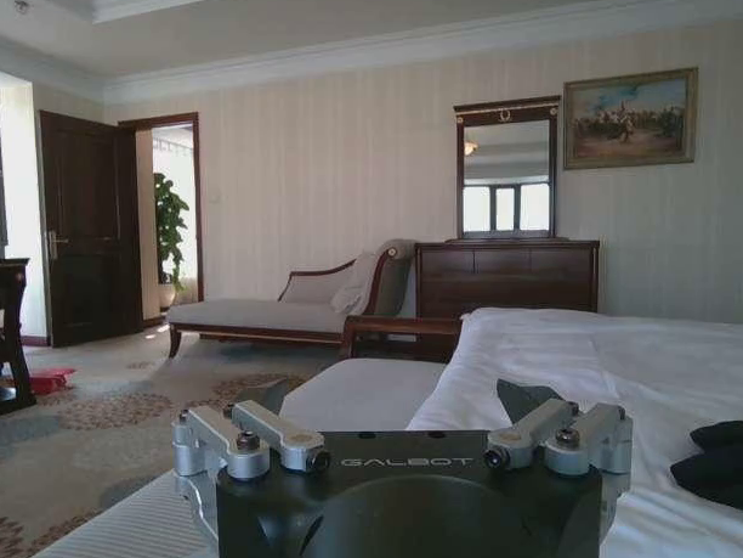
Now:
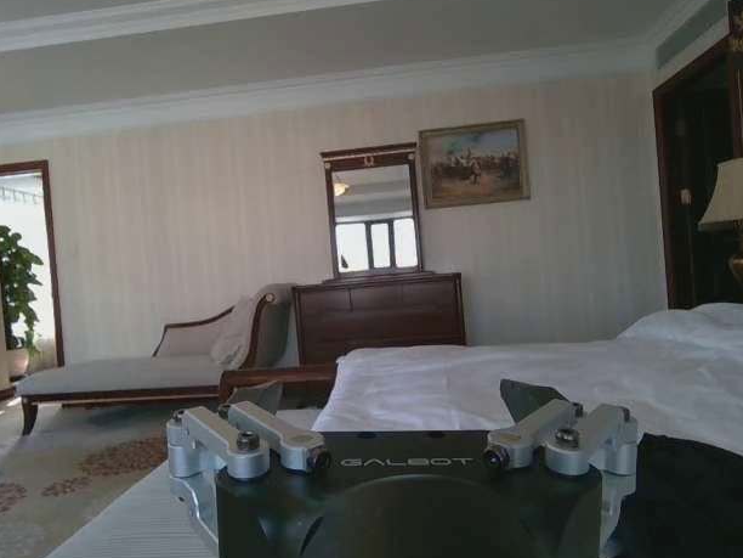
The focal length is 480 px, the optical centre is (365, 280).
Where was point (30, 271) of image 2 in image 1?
[179, 215]
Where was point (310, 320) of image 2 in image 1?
[430, 278]
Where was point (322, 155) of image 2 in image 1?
[455, 108]
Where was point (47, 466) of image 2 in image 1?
[188, 386]
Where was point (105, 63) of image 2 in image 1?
[251, 16]
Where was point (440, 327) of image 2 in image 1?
[569, 298]
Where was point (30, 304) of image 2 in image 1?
[178, 245]
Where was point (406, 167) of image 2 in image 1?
[546, 123]
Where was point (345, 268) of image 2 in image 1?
[470, 229]
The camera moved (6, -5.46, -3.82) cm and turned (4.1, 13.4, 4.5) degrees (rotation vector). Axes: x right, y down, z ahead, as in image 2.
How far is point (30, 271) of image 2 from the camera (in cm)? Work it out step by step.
Match in image 1: (179, 215)
Lens distortion: small
Without the rotation = (179, 215) rotated by (-4.1, -13.4, -4.5) degrees = (32, 265)
Parallax in y = 265 − 271 = -6 px, too small to triangulate
Depth by eye ≈ 440.5 cm
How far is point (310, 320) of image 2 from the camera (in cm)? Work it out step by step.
Match in image 1: (430, 278)
Lens distortion: small
Without the rotation = (430, 278) rotated by (-4.1, -13.4, -4.5) degrees = (318, 312)
Parallax in x = 318 − 310 = 8 px, too small to triangulate
Depth by eye ≈ 330.9 cm
